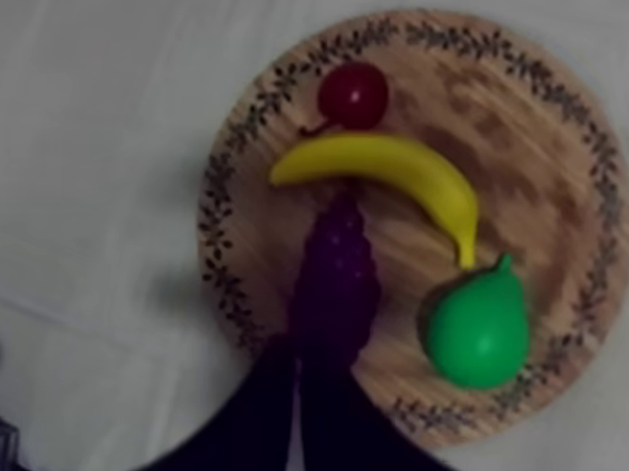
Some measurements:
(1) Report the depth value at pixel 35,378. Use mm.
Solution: 423 millimetres
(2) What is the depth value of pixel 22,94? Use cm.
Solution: 44.8 centimetres
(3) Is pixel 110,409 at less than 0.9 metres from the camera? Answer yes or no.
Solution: Yes
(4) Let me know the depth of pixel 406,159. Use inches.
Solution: 13.8 inches
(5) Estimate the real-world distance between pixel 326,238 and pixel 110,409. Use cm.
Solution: 22.4 centimetres
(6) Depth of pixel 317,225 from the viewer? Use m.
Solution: 0.359 metres
